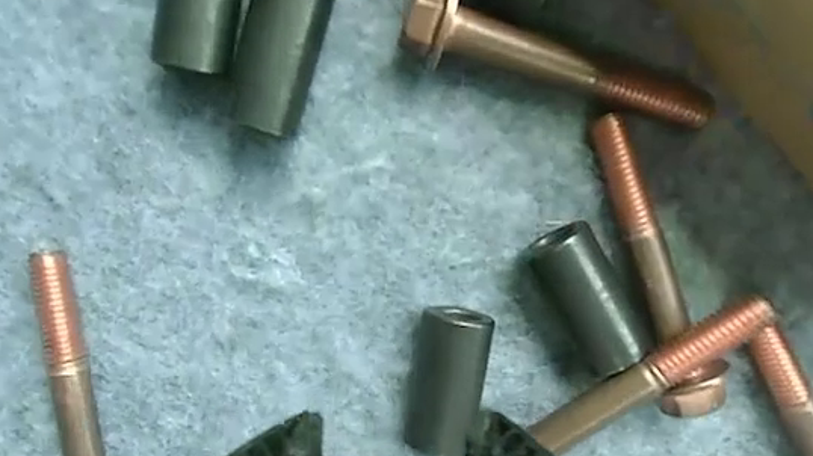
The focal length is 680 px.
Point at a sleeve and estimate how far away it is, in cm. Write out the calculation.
Location: (448, 379)
Edges: (409, 376), (483, 389)
Size in pixels = √((483 - 409)² + (389 - 376)²) = 75 px
Real size ≈ 1.8 cm
Distance = focal length × real size / size in pixels = 680 × 1.8 / 75 = 16.3 cm
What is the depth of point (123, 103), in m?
0.165
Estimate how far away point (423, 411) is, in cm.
16.5
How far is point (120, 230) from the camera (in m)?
0.171
